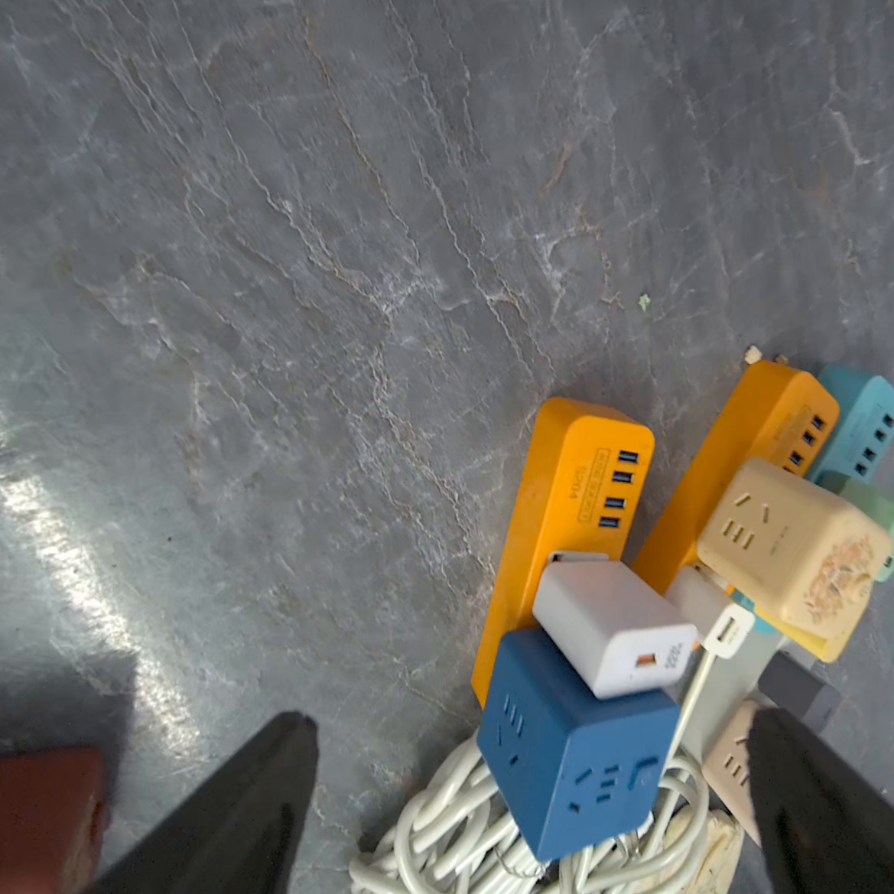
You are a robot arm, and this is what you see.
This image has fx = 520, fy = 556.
How wide is the white charger, for grasping purposes? Give it in centimeters. 4.8
What is the true 3D distance from the white charger at column 612, row 630 to the blue cube at column 576, row 758? Give it in centimeters. 4.5
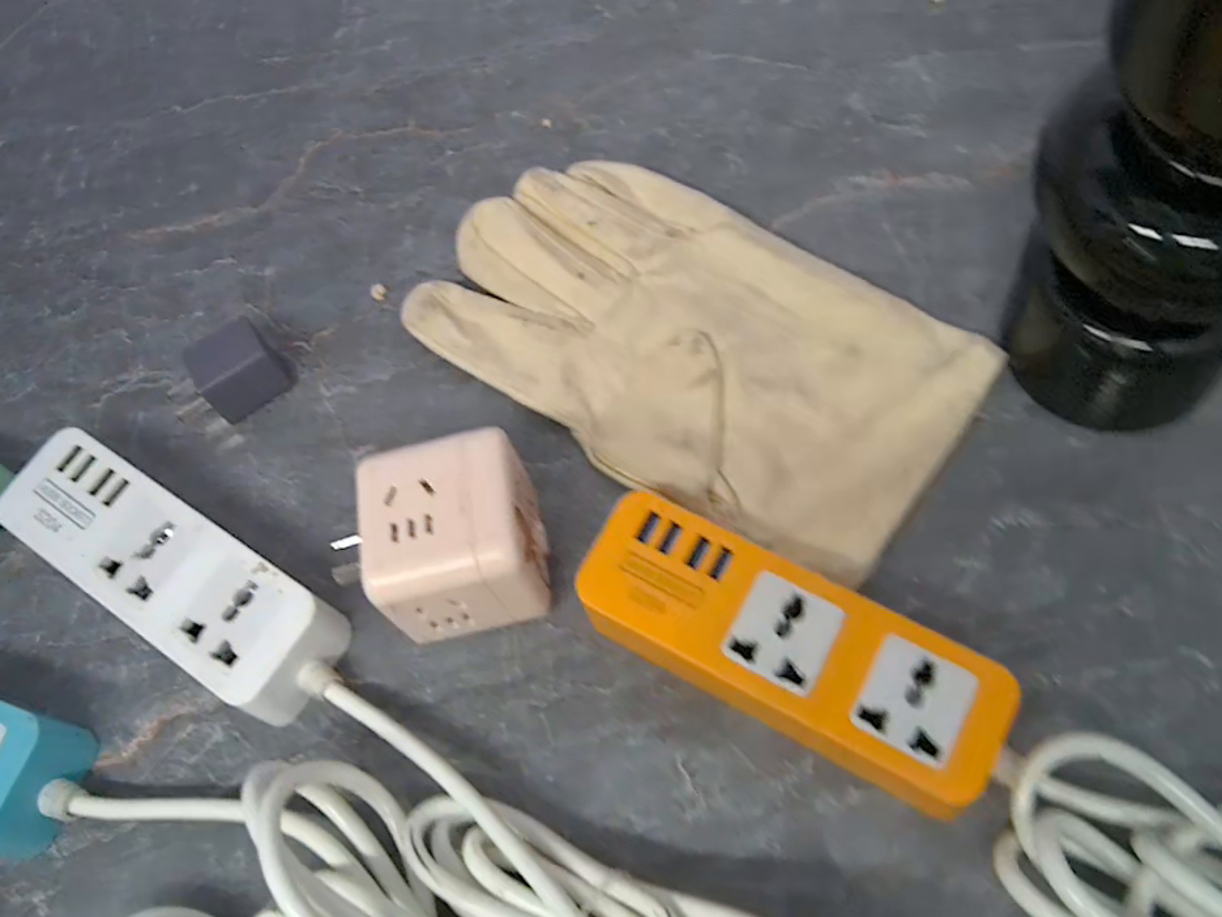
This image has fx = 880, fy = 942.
How wide is the orange strip, for grasping purposes? Give it in centimeters. 5.2
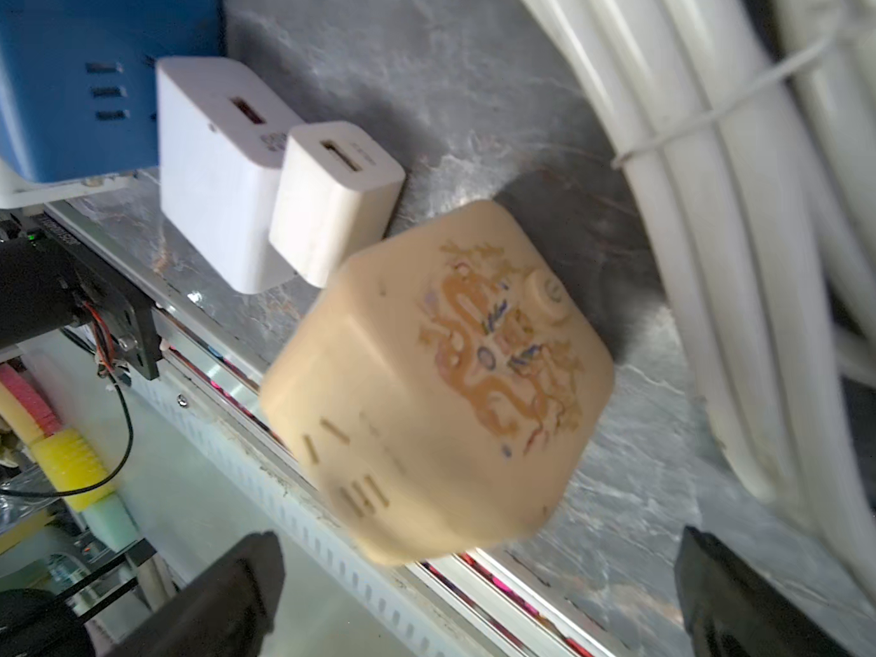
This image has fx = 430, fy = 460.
How wide is the cream cube-shaped plastic plug, for grasping purposes? Give it in centimeters. 6.9
